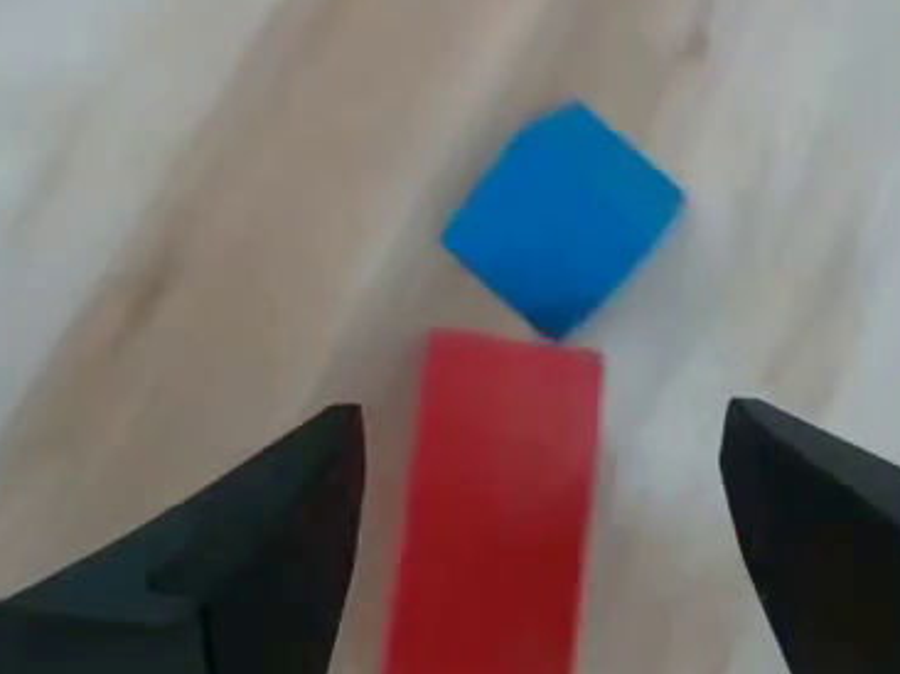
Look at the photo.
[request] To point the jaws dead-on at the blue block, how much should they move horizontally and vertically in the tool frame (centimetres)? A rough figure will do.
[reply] right: 1 / up: 2
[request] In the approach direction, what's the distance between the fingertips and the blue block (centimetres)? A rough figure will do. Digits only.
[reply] 5
